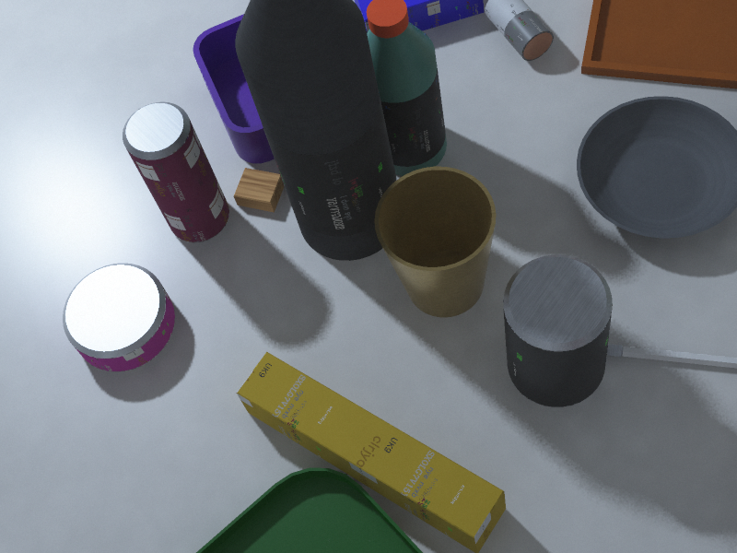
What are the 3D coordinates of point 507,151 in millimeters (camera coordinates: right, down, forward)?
(118, -106, 987)

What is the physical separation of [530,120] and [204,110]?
0.293 meters

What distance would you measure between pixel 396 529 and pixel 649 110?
405mm

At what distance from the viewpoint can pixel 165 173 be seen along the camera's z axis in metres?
0.888

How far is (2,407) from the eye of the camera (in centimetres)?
93.5

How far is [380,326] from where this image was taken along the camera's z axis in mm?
924

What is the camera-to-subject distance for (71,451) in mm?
909

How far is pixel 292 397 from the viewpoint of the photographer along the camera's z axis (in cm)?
85.9

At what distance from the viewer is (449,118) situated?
101.1 cm

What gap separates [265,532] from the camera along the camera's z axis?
85.4 cm

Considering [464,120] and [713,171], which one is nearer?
[713,171]

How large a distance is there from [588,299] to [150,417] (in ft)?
1.171

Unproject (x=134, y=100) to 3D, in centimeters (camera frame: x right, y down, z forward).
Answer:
(-21.5, -16.1, 106.7)

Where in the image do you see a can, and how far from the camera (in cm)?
[176, 170], 88.9 cm

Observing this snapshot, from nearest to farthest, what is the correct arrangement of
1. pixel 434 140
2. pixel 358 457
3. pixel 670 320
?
pixel 358 457 < pixel 670 320 < pixel 434 140

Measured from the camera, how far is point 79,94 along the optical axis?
107.9 cm

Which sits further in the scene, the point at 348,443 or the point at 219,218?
the point at 219,218

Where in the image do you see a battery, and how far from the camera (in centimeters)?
(520, 27), 100.8 centimeters

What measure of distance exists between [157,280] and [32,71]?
298 mm
